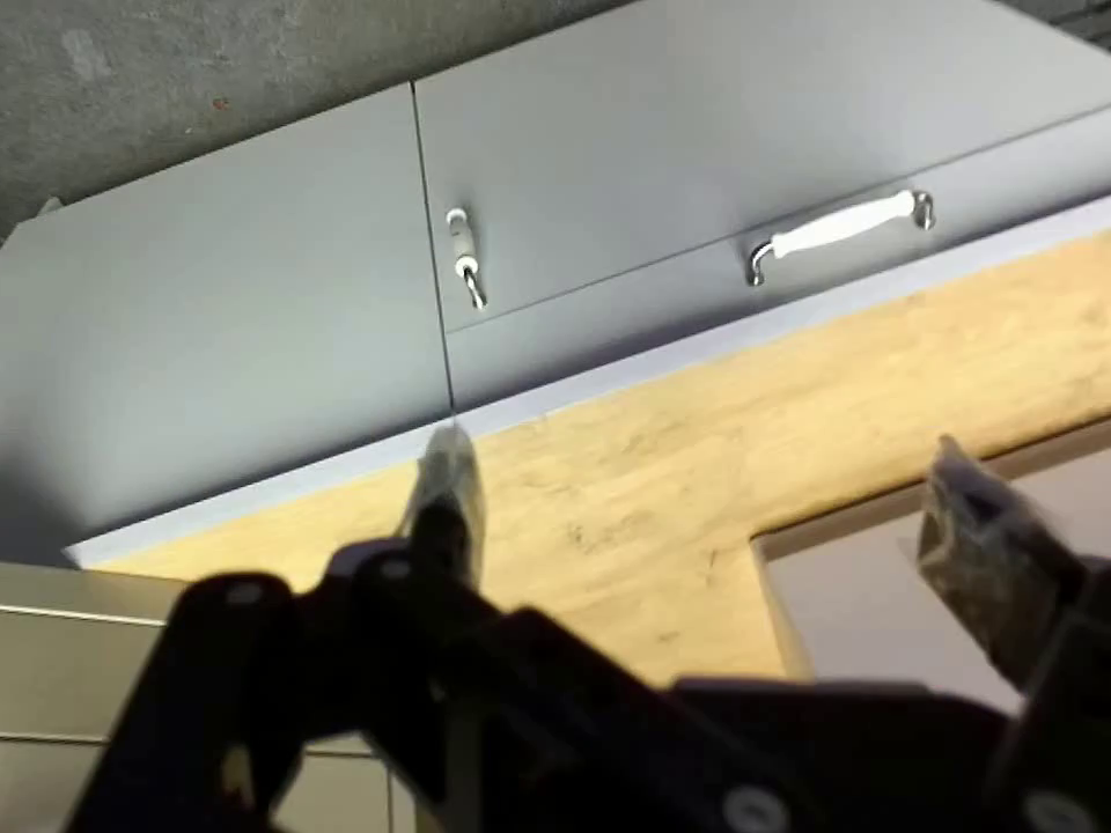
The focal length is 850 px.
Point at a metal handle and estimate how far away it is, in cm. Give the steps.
Position in the image: (845, 223)
Endpoints: (750, 264), (932, 203)
Size in the image = √((932 - 750)² + (264 - 203)²) = 192 px
Physical size ≈ 13.1 cm
Depth = focal length × physical size / size in the image = 850 × 13.1 / 192 = 58.0 cm
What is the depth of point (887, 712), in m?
0.093
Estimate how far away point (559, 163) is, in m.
0.830
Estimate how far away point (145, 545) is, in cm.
62.8
